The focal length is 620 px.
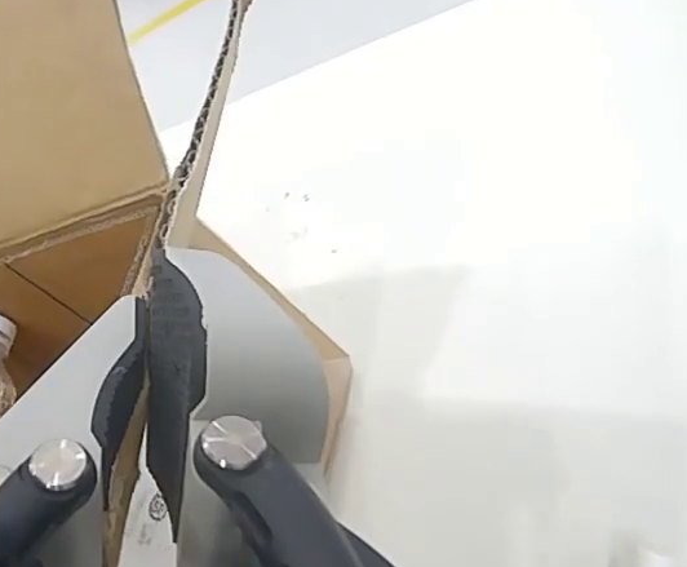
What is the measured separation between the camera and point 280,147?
20.57 inches

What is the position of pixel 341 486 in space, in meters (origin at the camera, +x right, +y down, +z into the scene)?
(-0.001, 0.106, 0.334)

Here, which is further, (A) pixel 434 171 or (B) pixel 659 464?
(A) pixel 434 171

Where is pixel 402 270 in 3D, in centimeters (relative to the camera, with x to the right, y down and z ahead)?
(3.3, -0.7, 39.4)

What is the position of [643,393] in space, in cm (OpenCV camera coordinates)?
(12.3, 4.6, 29.7)

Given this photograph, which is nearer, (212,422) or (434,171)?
(212,422)

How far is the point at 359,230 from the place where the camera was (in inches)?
16.86

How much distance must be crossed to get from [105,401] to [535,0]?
453 mm

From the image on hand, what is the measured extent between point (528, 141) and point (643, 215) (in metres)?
0.086

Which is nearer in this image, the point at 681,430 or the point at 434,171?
the point at 681,430

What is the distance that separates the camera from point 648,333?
1.015 feet

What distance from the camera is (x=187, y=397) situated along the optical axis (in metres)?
0.098

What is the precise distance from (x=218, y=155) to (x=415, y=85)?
0.186 m

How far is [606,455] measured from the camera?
290 millimetres

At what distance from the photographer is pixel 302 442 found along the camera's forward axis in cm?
9.6

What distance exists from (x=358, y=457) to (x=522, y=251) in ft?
0.458

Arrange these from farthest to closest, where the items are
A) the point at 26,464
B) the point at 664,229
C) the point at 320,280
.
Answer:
1. the point at 320,280
2. the point at 664,229
3. the point at 26,464

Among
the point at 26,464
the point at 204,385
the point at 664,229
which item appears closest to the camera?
the point at 26,464

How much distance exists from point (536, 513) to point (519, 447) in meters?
0.030

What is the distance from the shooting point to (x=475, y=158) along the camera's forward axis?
1.357ft

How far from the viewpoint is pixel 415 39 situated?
50.7 cm

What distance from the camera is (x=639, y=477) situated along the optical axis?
0.279 meters

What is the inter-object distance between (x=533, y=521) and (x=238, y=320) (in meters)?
0.228
